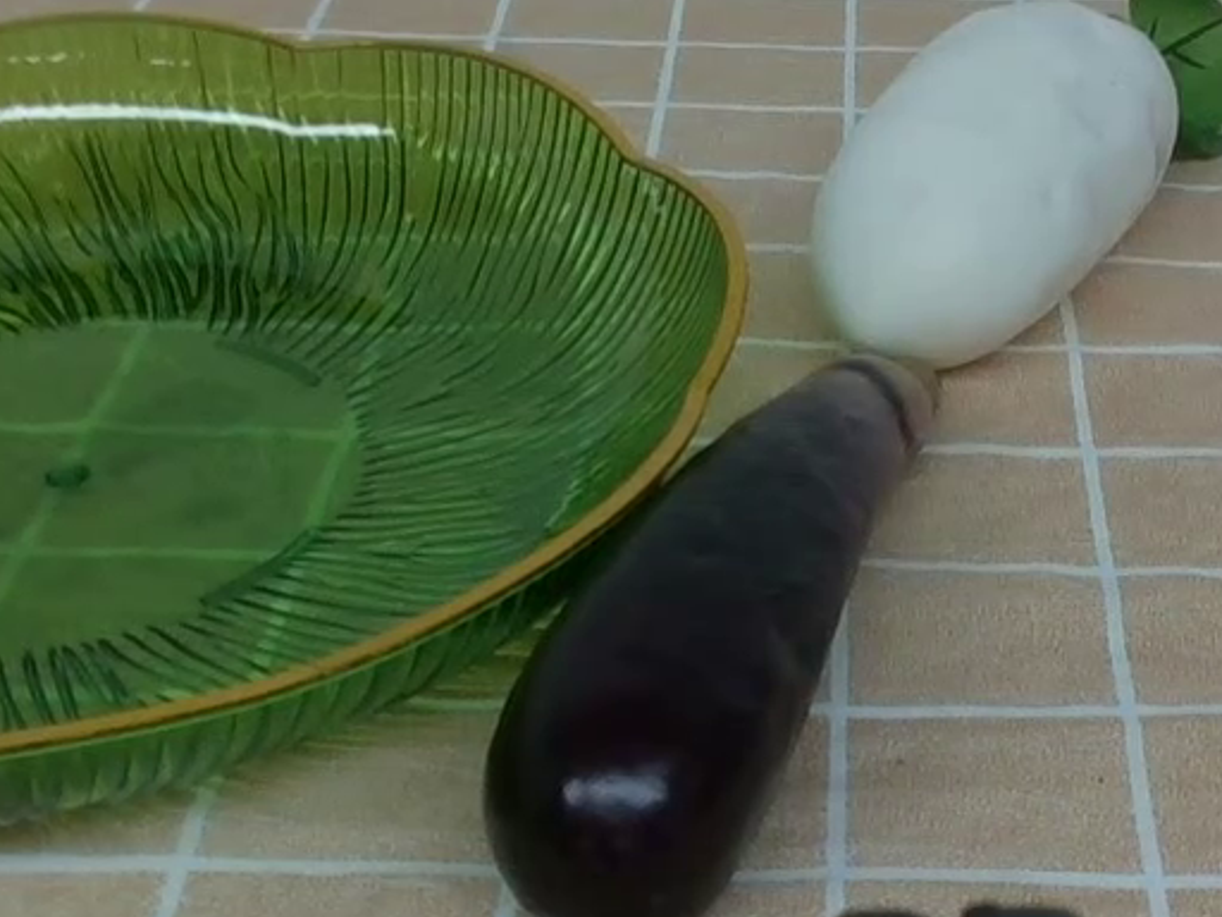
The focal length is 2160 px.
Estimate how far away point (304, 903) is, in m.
0.312
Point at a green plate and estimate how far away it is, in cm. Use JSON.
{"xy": [8, 399], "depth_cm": 41.9}
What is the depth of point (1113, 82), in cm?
45.9
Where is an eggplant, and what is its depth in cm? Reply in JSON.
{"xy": [710, 641], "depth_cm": 30.4}
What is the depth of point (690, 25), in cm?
59.1
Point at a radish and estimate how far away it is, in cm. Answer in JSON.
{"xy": [996, 180], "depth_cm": 42.7}
